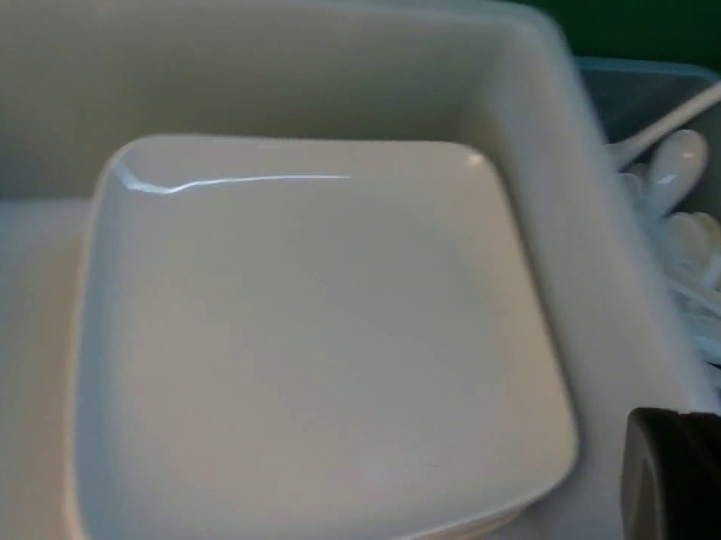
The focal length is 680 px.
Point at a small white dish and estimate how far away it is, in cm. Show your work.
Pixel: (320, 392)
Edge pixels: (79, 337), (547, 337)
Size in the image = 547 − 79 = 468 px
True size ≈ 23.8 cm
Distance from the camera = focal length × true size / size in the image = 680 × 23.8 / 468 = 34.6 cm
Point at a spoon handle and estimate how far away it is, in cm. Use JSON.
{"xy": [627, 148], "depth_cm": 57.0}
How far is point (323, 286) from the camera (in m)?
0.375
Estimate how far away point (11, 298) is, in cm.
40.0
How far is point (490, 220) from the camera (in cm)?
41.1
